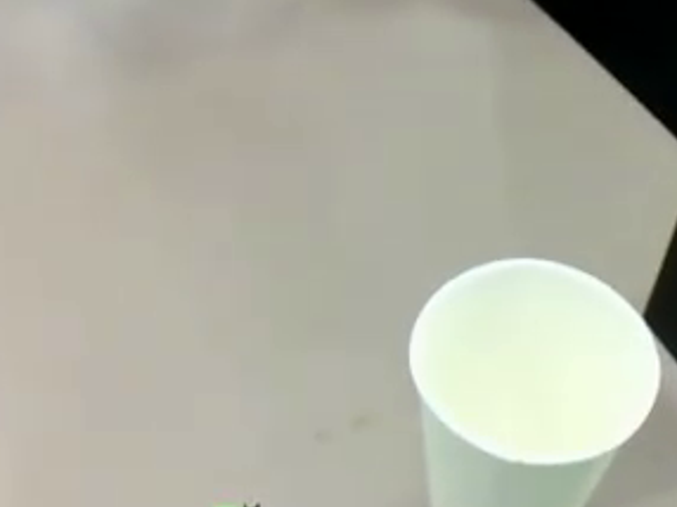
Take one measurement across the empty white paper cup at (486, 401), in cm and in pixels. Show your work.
Actual size ≈ 8.1 cm
Opposite edges: (411, 349), (600, 479)
Apparent size = √((600 − 411)² + (479 − 349)²) = 229 px
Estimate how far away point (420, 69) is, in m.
0.664
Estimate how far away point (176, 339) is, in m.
0.492
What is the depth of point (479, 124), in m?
0.626
